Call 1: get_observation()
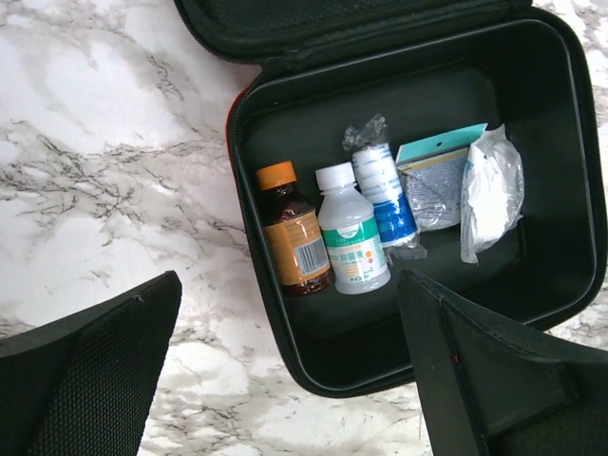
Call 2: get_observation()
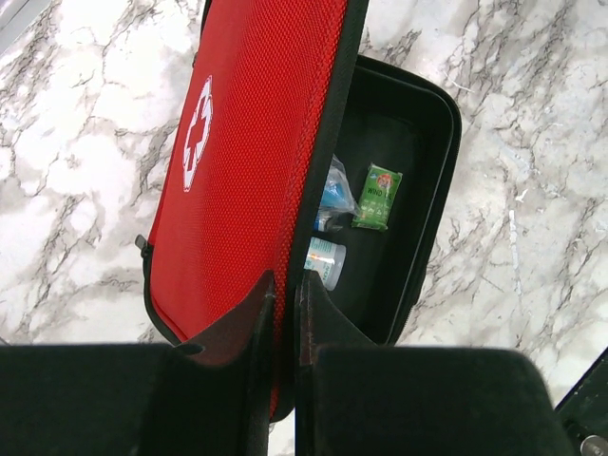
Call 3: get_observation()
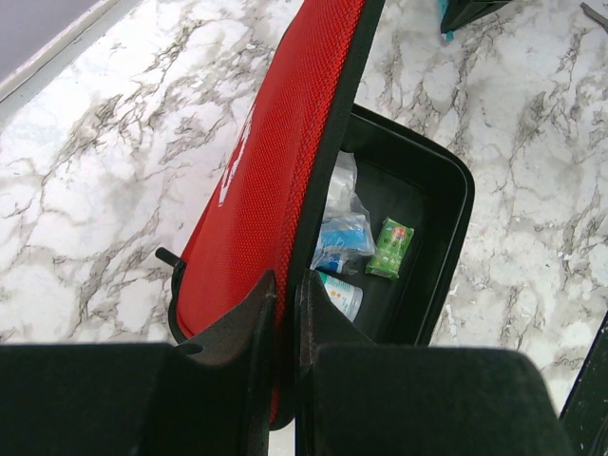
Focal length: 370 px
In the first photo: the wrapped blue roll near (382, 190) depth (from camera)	29.5 cm
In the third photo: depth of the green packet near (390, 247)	40.1 cm
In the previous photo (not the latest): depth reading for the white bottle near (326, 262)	34.4 cm
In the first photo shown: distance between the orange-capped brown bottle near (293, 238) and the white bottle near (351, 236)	4.4 cm
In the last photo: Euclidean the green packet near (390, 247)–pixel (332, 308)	31.0 cm
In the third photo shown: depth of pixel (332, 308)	10.2 cm
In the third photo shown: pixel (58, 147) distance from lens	41.5 cm
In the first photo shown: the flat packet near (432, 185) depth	30.6 cm
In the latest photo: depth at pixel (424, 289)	36.8 cm
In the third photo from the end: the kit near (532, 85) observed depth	29.4 cm
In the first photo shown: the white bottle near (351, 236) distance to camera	28.1 cm
